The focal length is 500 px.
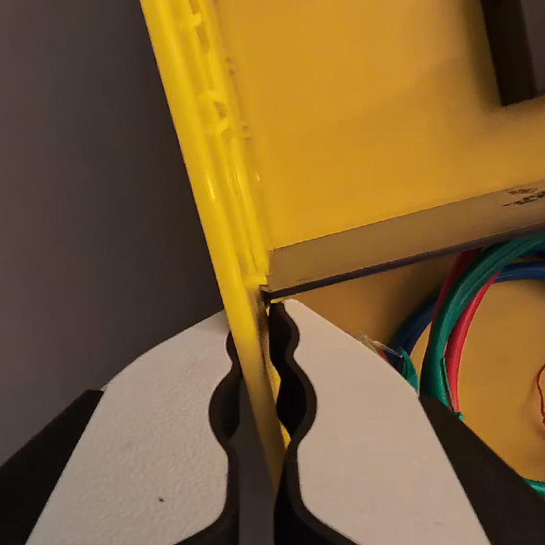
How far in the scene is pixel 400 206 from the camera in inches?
8.09

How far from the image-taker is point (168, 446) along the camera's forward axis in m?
0.079

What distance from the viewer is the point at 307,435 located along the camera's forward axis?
0.082 metres

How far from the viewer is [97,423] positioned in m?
0.083

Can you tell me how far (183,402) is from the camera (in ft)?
0.293

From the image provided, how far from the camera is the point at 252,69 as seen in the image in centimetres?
19.2

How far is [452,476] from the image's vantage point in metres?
0.075

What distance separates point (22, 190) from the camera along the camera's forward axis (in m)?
0.202

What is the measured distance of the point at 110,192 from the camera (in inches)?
8.05
